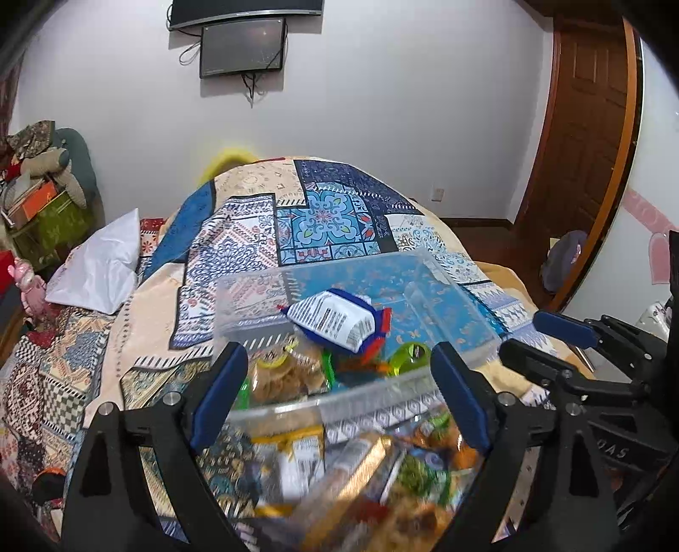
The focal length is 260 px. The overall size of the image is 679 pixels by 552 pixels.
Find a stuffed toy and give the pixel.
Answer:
(46, 162)

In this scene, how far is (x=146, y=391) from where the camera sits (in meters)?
0.213

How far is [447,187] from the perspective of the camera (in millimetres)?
1632

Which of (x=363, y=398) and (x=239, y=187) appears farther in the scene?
(x=239, y=187)

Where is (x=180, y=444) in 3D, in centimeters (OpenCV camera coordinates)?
(-4.3, 4.5, 4.9)

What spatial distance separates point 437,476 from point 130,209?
1.739 m

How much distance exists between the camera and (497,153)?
151.2cm

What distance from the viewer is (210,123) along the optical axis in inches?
40.62

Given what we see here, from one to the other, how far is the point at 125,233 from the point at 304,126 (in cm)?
98.5

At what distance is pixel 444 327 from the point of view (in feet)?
1.038

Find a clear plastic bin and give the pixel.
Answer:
(450,306)

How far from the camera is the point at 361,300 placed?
24.7cm

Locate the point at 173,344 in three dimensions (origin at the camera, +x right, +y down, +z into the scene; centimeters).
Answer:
(-21.5, 9.0, 27.9)

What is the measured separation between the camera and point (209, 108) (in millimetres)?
980

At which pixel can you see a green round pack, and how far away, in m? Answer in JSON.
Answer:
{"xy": [408, 357], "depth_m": 0.243}

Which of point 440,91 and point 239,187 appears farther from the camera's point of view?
point 440,91

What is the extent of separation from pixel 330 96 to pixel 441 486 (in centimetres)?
144.5

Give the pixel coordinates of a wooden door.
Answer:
(590,140)

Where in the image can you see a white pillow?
(102, 263)

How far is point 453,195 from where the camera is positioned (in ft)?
5.531

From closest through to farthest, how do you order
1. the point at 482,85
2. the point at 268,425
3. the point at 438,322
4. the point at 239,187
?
the point at 268,425 → the point at 438,322 → the point at 239,187 → the point at 482,85

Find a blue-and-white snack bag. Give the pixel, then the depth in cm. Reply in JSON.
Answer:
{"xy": [335, 319], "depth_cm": 22.8}

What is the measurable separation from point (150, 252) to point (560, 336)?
96.6cm
